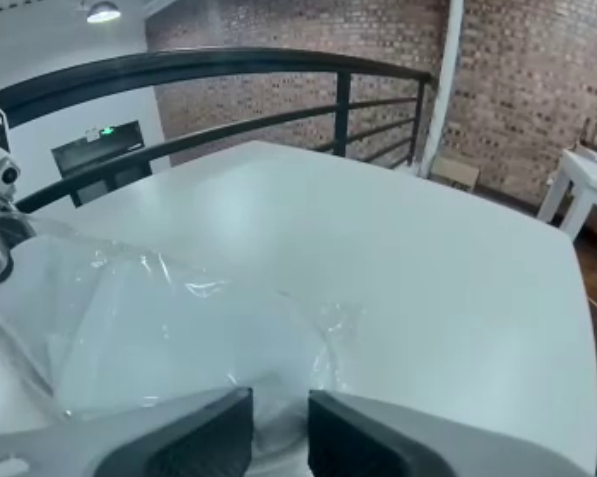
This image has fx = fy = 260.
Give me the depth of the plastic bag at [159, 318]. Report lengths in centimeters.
approximately 16.5 centimeters
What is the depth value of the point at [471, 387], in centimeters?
approximately 12.3 centimeters
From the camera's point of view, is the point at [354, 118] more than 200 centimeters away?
yes
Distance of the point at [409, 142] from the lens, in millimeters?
approximately 2292 millimeters
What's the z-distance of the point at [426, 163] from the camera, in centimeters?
approximately 224.1 centimeters
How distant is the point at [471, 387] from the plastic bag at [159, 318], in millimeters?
approximately 210 millimeters
